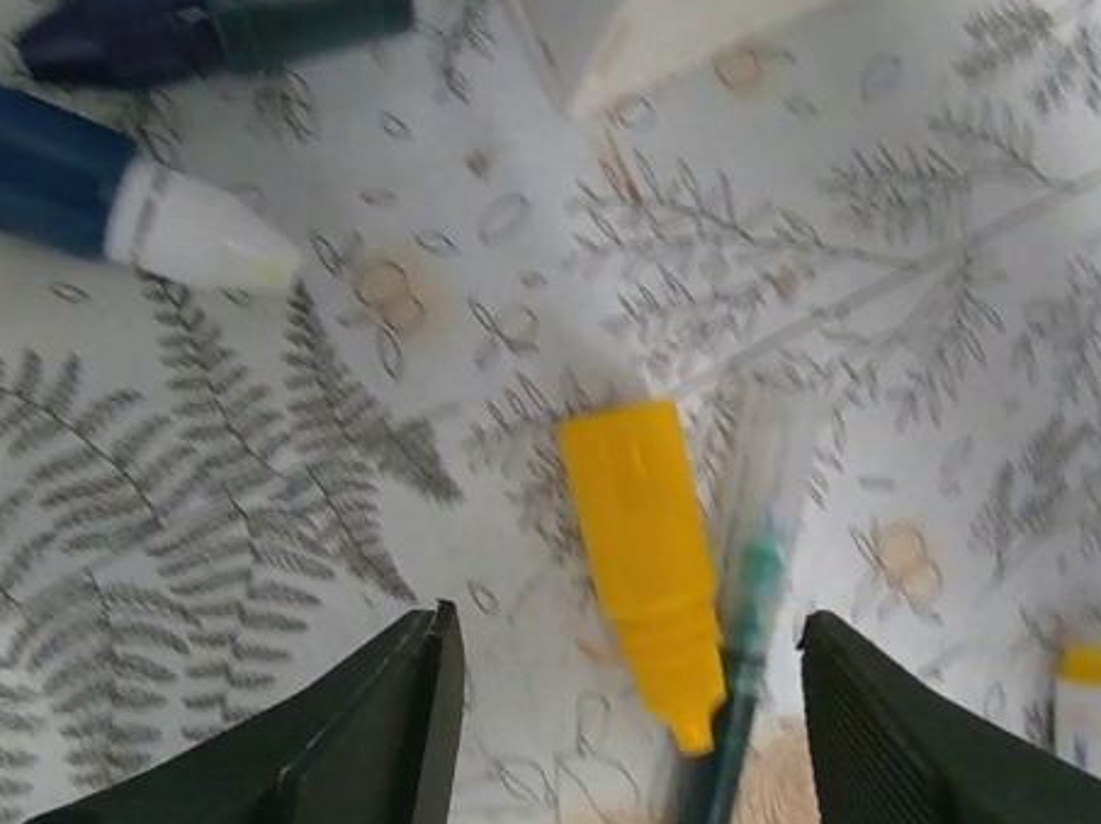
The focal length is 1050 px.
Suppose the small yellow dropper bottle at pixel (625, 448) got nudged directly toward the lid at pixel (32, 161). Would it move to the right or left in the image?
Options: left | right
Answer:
left
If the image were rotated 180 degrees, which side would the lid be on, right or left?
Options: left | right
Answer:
right
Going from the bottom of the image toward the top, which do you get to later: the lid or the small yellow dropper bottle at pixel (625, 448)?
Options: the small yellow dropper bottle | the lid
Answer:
the lid
